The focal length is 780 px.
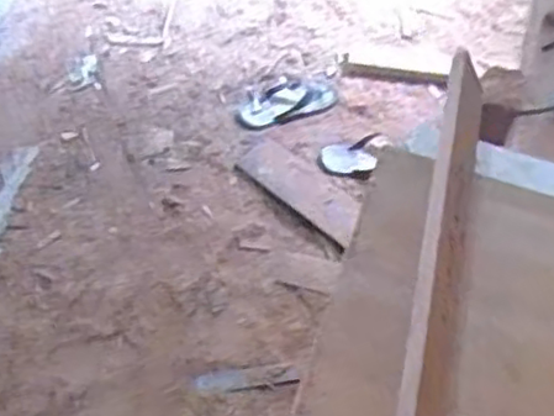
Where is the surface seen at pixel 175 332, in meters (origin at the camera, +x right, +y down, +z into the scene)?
(-0.206, 0.254, 1.586)

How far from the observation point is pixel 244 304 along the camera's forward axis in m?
1.658

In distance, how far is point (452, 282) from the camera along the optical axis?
0.734 meters

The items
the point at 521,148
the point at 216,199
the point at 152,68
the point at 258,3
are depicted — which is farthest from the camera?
the point at 258,3

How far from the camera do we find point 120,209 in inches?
67.81

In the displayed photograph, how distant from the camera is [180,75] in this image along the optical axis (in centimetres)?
197.3

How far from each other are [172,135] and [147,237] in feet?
0.895

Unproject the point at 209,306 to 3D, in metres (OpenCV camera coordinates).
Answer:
(-0.142, 0.206, 1.627)

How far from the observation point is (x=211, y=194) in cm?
177.6

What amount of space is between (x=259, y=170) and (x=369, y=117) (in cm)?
35.6

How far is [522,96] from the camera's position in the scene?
3.497 ft

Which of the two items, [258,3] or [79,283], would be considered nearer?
[79,283]

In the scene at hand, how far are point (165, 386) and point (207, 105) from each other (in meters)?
0.706

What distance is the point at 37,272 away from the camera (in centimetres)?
157.6

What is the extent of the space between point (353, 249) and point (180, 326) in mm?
842

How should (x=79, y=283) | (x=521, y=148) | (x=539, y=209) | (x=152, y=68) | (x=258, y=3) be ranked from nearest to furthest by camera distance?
(x=539, y=209) → (x=521, y=148) → (x=79, y=283) → (x=152, y=68) → (x=258, y=3)

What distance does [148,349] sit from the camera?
1565 mm

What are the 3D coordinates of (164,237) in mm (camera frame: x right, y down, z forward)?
(-246, 65, 1707)

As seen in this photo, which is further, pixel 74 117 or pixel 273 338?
pixel 74 117

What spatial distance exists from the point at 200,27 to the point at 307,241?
72.4cm

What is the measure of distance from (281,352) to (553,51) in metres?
0.786

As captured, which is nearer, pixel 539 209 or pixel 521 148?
pixel 539 209

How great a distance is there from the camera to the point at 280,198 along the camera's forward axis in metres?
1.810
